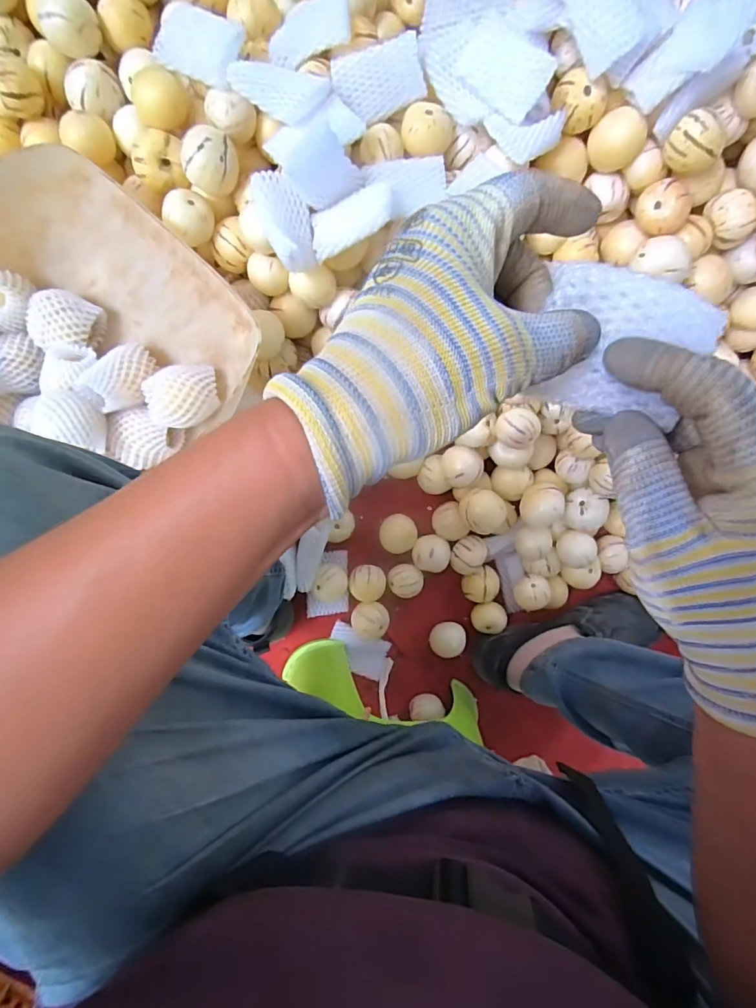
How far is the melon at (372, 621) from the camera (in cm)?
65.7
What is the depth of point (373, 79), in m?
0.46
